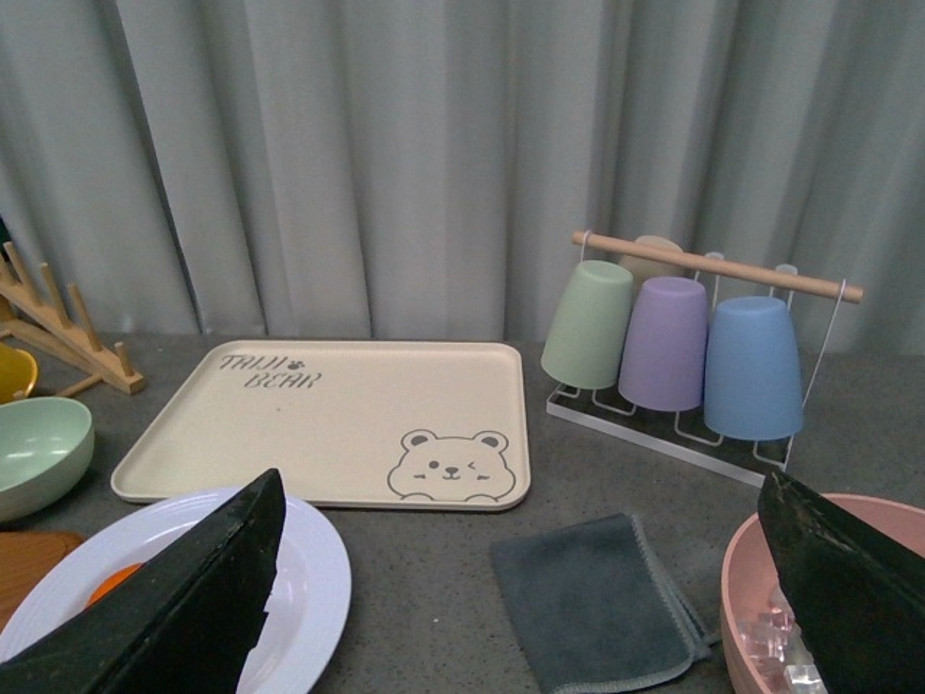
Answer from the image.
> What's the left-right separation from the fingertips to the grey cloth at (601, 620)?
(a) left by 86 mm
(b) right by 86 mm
b
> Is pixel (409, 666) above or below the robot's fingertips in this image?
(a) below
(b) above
a
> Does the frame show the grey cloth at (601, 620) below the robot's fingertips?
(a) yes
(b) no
a
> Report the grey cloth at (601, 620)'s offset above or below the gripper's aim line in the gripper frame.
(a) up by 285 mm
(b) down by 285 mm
b
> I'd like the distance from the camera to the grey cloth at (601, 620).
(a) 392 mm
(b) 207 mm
a
